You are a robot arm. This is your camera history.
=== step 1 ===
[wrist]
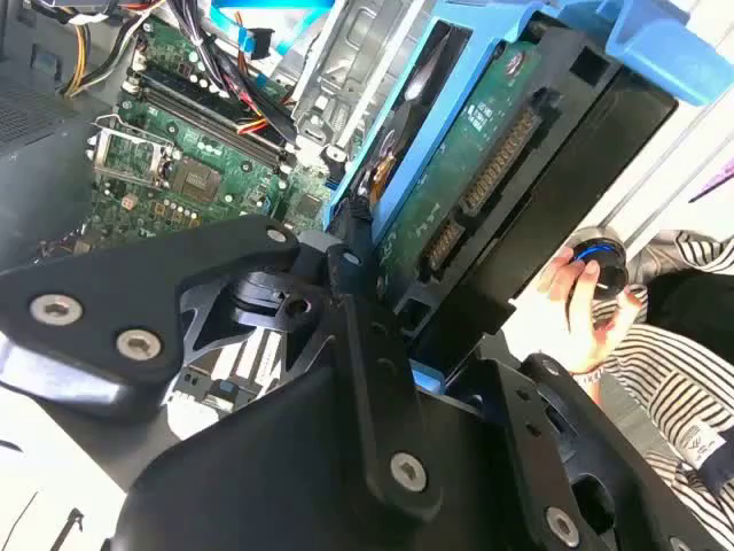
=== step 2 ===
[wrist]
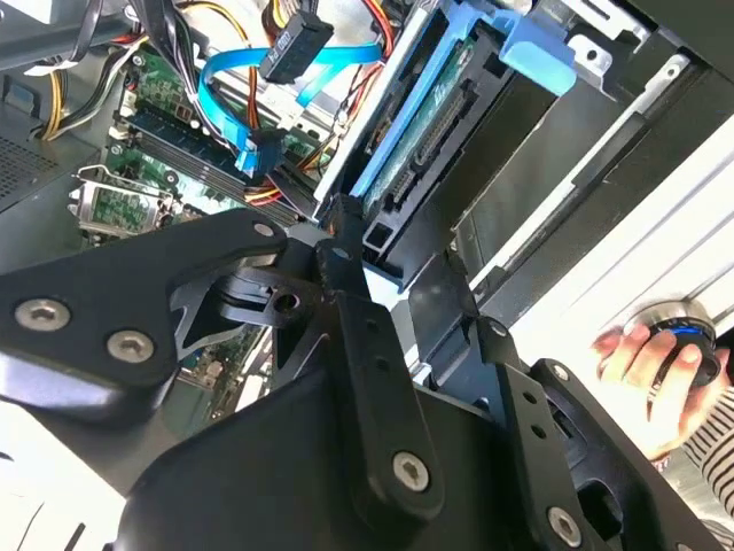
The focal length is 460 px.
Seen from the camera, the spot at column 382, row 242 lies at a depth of 145 mm.
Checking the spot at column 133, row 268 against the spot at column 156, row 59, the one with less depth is the spot at column 133, row 268.
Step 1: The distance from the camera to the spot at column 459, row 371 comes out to 113 mm.
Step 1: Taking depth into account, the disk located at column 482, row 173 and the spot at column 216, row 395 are 381 mm apart.
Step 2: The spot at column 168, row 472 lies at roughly 55 mm from the camera.
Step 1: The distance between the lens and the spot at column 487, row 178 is 94 mm.
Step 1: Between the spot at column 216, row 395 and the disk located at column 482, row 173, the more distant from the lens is the spot at column 216, row 395.
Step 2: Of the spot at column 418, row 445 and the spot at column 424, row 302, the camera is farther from the spot at column 424, row 302.
